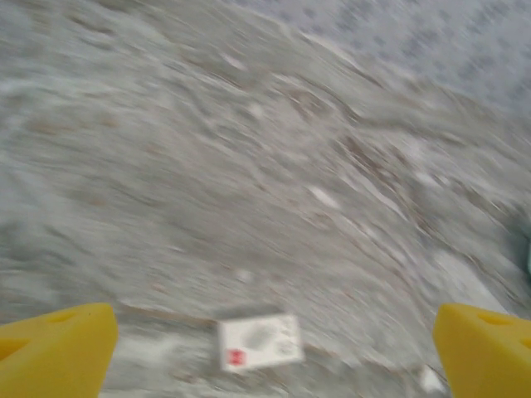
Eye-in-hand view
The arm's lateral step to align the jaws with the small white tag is 1 centimetre to the left.
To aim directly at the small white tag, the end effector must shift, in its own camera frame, down.
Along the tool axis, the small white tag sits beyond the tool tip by 8 centimetres.
